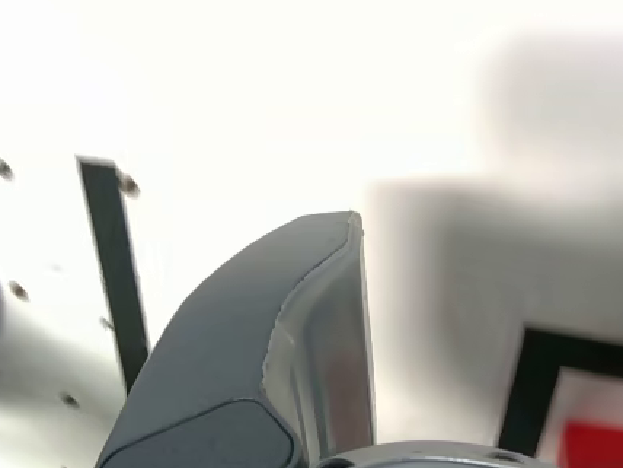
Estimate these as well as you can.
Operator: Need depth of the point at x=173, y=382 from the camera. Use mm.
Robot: 79
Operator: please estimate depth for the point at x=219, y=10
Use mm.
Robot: 201
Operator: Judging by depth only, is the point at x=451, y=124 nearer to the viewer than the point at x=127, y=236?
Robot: yes
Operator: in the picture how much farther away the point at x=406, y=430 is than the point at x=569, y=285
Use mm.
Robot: 54
